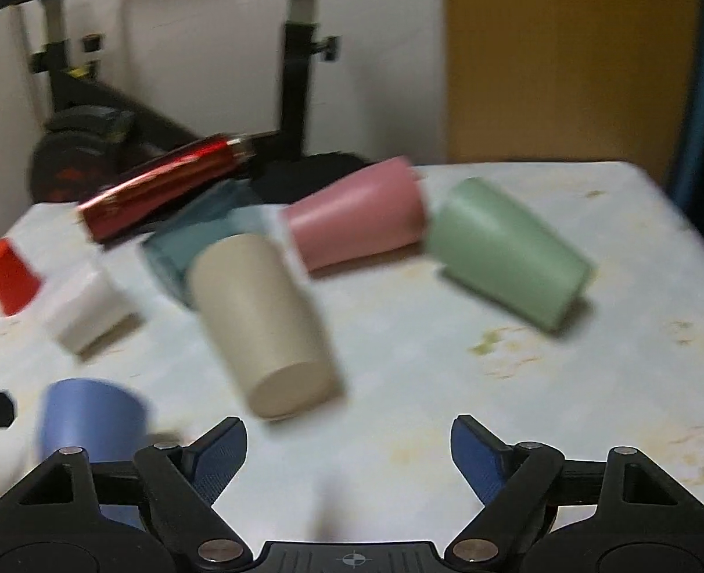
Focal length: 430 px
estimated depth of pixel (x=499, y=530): 5.9cm.
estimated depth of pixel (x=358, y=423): 24.8cm.
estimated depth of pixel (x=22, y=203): 101.5cm.
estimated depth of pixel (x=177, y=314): 33.6cm.
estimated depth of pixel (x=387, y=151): 114.1cm.
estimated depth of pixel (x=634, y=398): 22.9cm.
